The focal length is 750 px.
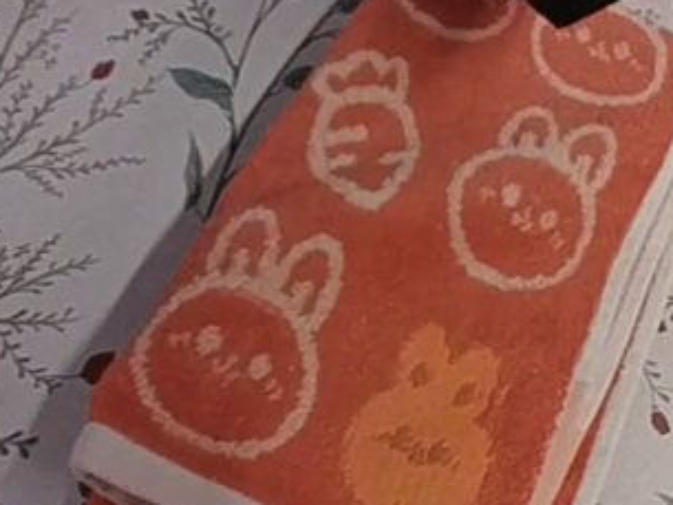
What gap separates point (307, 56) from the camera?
0.877 ft

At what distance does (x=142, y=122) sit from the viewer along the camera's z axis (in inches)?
10.06

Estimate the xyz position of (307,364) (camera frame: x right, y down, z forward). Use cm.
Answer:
(-0.8, 3.1, 20.4)

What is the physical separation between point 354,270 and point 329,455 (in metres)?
0.05

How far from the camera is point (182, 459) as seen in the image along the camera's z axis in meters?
0.19

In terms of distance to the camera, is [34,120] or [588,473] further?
[34,120]

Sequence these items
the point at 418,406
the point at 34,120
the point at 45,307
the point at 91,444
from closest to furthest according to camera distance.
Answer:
the point at 91,444 → the point at 418,406 → the point at 45,307 → the point at 34,120

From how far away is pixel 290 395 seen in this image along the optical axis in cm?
20.0

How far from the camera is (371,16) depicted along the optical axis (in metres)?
0.24

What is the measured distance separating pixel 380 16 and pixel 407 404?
128 millimetres

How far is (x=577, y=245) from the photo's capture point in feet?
0.75

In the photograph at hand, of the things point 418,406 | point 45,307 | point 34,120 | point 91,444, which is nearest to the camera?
point 91,444

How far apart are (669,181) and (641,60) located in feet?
0.15

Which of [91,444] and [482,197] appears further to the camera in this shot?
[482,197]

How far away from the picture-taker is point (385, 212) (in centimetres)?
22.4

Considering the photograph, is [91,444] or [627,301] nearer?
[91,444]

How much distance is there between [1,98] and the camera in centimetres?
25.9

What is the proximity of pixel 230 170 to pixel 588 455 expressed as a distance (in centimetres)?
14.6

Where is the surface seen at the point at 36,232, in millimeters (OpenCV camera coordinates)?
(-101, -6, 239)

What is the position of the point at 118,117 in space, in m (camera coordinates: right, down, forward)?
(-0.078, -0.047, 0.256)

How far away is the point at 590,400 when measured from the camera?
0.698ft

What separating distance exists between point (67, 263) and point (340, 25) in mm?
131

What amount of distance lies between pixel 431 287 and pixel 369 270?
0.02 m
